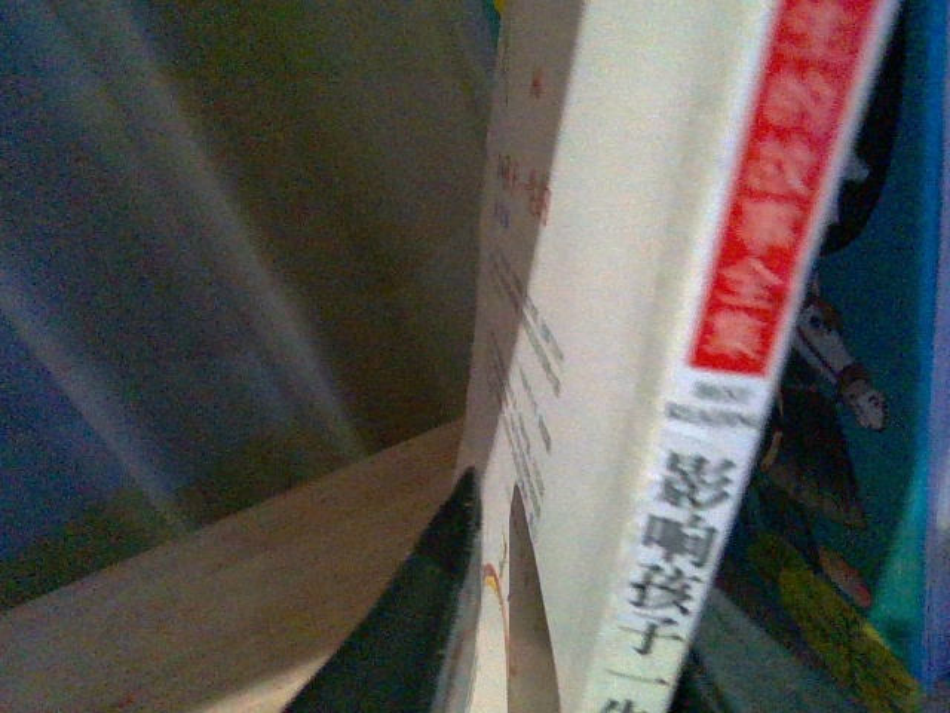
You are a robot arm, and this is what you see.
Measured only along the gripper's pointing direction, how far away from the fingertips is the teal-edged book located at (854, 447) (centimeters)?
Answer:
about 1.2 centimeters
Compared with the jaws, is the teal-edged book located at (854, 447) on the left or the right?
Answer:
right
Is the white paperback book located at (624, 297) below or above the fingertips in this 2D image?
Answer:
above
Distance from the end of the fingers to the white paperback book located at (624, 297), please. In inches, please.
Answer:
about 2.0 inches
